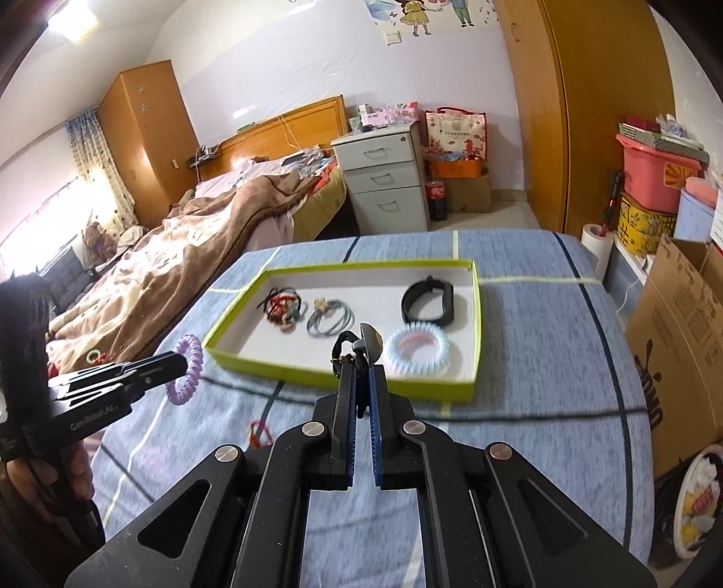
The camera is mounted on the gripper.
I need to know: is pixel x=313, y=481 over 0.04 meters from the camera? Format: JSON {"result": true}
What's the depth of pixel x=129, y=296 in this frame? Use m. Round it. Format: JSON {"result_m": 0.7}
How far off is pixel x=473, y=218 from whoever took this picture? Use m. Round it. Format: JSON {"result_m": 1.4}
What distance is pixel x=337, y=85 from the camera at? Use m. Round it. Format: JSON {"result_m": 1.4}
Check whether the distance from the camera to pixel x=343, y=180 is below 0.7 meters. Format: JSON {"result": false}
